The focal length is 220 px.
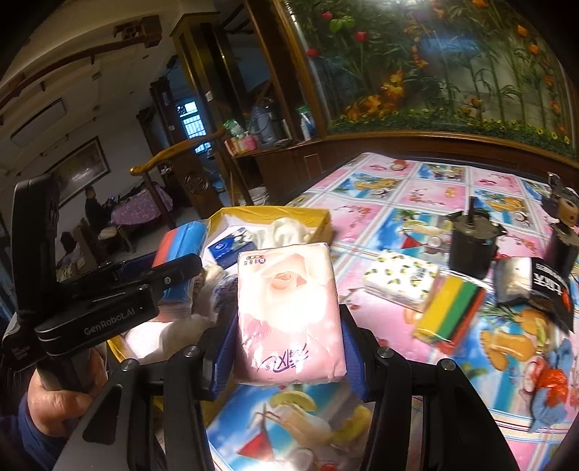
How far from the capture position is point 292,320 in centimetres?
10.2

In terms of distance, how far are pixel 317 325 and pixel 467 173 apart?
1.875ft

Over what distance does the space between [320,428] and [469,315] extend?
0.159 meters

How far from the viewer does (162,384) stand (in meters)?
0.061

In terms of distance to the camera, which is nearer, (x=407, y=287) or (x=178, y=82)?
(x=407, y=287)

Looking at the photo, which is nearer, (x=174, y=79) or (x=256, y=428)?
(x=256, y=428)

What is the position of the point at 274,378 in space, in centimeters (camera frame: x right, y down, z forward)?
(-0.5, 5.8, 9.0)

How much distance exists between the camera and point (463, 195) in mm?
319

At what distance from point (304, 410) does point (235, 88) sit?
8.238 ft

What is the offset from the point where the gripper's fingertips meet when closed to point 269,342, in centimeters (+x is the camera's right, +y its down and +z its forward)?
(-0.9, 0.7, -3.2)

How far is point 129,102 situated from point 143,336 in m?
5.321

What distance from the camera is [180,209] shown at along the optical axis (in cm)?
374.3

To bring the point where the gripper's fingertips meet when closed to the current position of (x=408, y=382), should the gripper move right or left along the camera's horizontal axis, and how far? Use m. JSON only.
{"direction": "right", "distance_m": 0.040}

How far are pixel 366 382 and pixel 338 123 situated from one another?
160.4 cm

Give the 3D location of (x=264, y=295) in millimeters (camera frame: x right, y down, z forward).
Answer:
(-11, 23, 112)

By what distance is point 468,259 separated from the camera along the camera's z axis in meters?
0.173

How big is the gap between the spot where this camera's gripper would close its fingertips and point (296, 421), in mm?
100

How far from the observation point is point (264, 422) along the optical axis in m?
0.142

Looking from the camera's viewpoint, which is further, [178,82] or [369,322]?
[178,82]

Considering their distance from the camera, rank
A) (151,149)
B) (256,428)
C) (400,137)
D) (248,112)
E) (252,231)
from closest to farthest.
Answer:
(256,428)
(252,231)
(400,137)
(248,112)
(151,149)

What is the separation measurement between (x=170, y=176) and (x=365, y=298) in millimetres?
4622

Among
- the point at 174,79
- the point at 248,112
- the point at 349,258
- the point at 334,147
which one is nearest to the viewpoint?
the point at 349,258

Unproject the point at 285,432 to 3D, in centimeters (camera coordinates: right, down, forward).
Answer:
(0.0, 14.3, 13.2)

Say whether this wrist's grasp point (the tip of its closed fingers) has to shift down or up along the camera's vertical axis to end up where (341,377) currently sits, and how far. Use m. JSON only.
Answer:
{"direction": "down", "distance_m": 0.022}

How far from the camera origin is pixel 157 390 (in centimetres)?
6.0

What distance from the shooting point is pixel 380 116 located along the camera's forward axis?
1088 mm

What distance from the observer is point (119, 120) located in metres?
3.201
